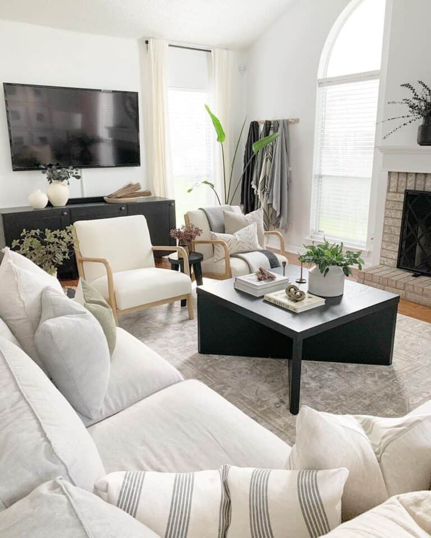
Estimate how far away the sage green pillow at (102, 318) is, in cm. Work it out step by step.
Edges: (81, 280), (115, 344)
Physical span ≈ 31.0 cm
Apparent span = sqrt((115 - 81)^2 + (344 - 280)^2) = 72 px
Focal length ≈ 460 px
Depth = focal length * physical span / apparent span = 460 * 31.0 / 72 = 198.1 cm
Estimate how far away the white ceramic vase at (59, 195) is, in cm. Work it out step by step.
Edges: (58, 181), (58, 207)
Physical span ≈ 26.5 cm
Apparent span = 207 - 181 = 26 px
Depth = focal length * physical span / apparent span = 460 * 26.5 / 26 = 468.8 cm
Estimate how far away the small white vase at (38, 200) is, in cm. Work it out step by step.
Edges: (28, 199), (48, 199)
Physical span ≈ 20.1 cm
Apparent span = 48 - 28 = 20 px
Depth = focal length * physical span / apparent span = 460 * 20.1 / 20 = 462.3 cm
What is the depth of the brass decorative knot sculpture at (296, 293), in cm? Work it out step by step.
Edges: (286, 287), (303, 300)
Physical span ≈ 12.3 cm
Apparent span = sqrt((303 - 286)^2 + (300 - 287)^2) = 21 px
Depth = focal length * physical span / apparent span = 460 * 12.3 / 21 = 269.4 cm
